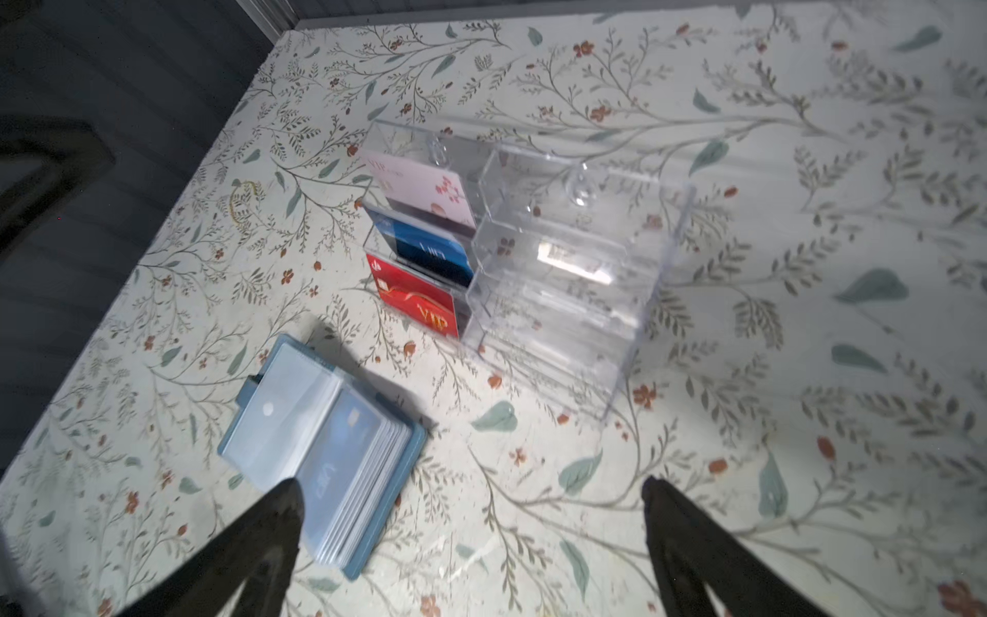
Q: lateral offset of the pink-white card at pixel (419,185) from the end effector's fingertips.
Left by 0.033 metres

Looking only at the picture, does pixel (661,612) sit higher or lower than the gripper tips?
Lower

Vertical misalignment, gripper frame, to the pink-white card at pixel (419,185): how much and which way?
Up by 0.050 metres

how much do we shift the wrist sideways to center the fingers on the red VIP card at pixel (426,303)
Left by 0.033 metres

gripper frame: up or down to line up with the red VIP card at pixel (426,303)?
Down

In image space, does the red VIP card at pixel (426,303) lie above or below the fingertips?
Above

